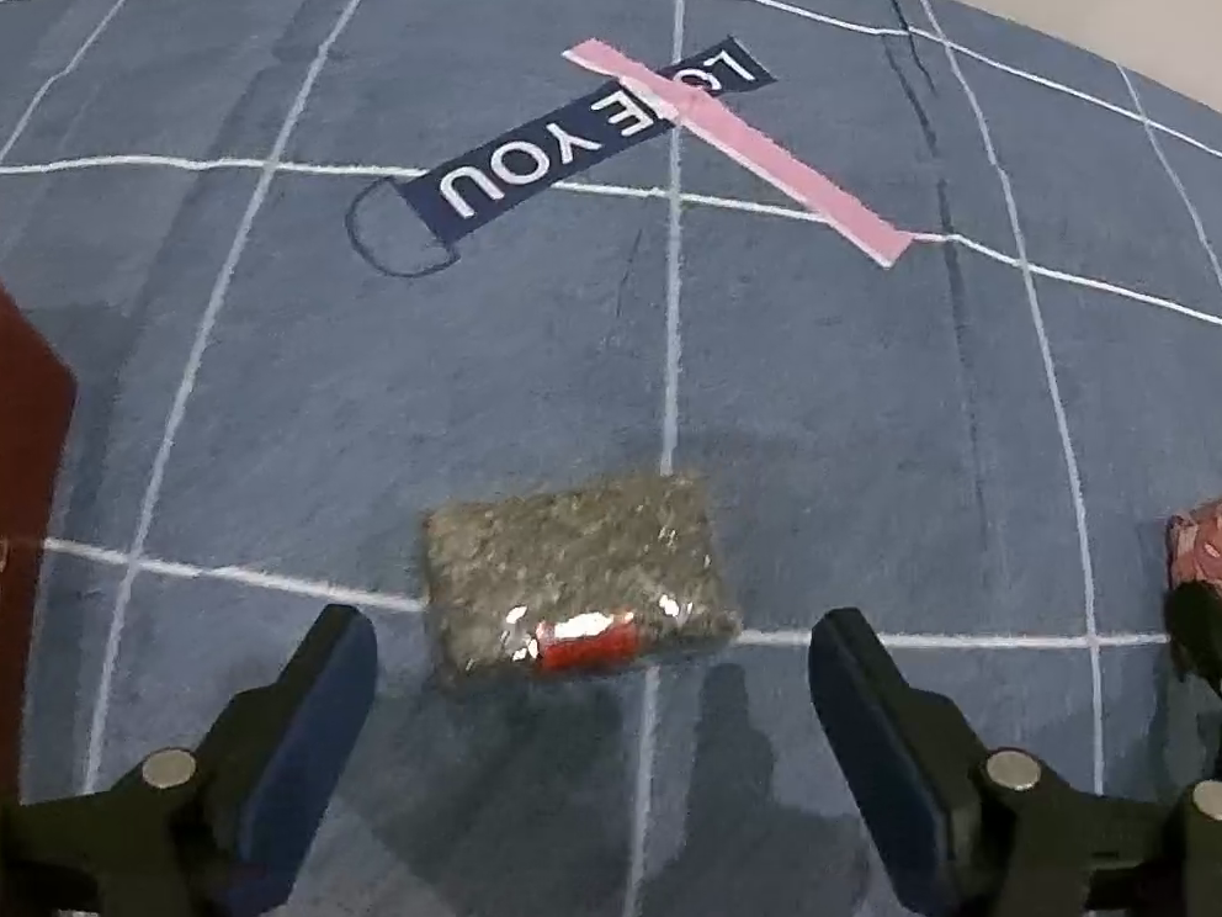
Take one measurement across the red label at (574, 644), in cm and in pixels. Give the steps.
True span ~ 2.0 cm
Opposite edges: (537, 648), (640, 638)
Span in pixels = sqrt((640 - 537)**2 + (648 - 638)**2) = 103 px
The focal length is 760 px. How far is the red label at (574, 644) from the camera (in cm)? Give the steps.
Depth = focal length * true span / span in pixels = 760 * 2.0 / 103 = 14.8 cm
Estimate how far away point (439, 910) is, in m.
0.132
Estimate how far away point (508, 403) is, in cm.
18.7
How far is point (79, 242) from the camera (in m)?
0.198
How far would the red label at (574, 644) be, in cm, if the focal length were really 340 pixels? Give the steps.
Depth = focal length * true span / span in pixels = 340 * 2.0 / 103 = 6.6 cm
